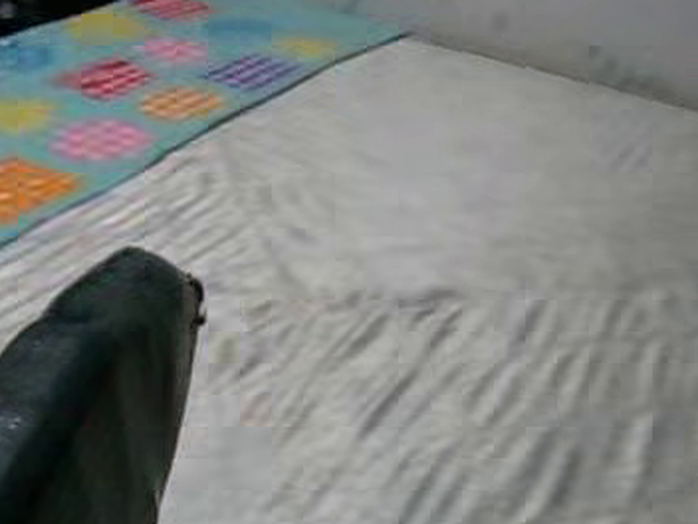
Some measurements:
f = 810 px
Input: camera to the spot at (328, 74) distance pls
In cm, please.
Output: 137.4 cm
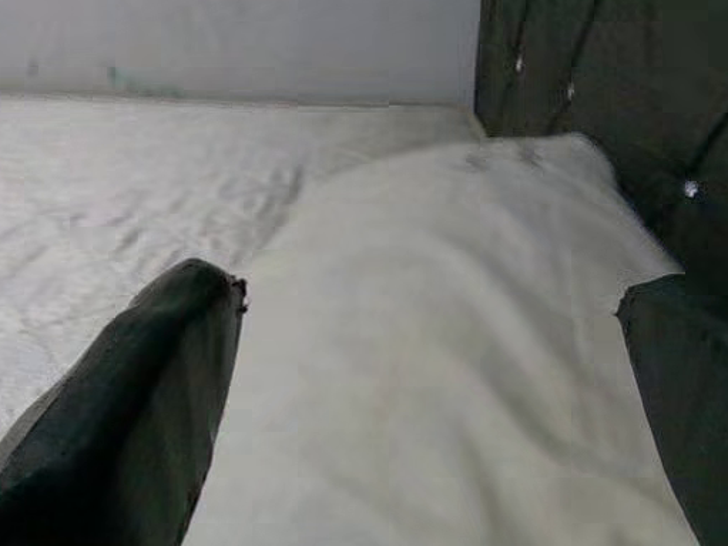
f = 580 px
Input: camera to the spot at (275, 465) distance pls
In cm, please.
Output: 20.2 cm
